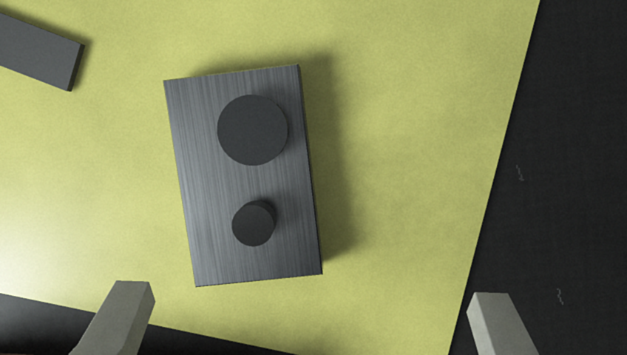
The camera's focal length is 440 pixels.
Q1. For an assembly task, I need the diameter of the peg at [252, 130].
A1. 23 millimeters

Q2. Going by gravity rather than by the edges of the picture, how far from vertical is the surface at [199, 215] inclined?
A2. 90°

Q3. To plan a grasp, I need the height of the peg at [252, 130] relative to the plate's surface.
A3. 6 millimeters

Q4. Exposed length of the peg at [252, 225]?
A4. 8 millimeters

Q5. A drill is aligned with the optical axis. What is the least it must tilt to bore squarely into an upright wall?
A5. 82°

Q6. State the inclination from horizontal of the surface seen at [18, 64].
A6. 0°

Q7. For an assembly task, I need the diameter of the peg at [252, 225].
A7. 14 millimeters

